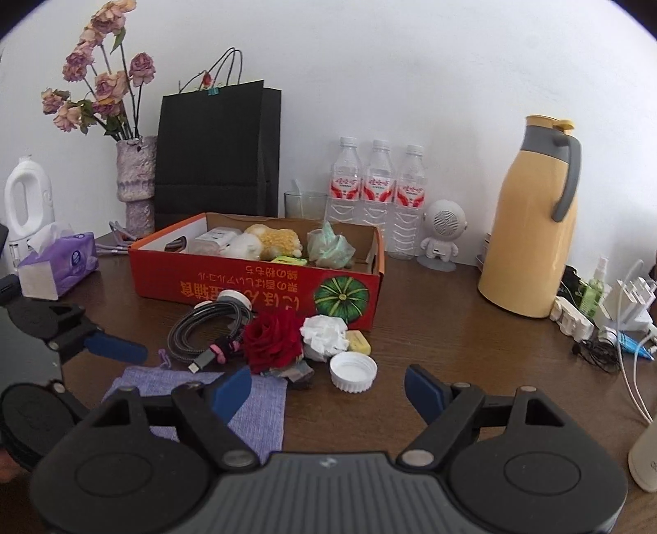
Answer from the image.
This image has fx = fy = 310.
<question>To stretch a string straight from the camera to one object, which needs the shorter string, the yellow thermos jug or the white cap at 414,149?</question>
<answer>the yellow thermos jug</answer>
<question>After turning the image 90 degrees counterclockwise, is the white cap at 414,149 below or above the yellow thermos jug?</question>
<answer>below</answer>
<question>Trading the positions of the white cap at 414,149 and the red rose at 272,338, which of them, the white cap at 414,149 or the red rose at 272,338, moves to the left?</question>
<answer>the white cap</answer>
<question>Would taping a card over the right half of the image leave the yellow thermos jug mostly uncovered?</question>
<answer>no</answer>
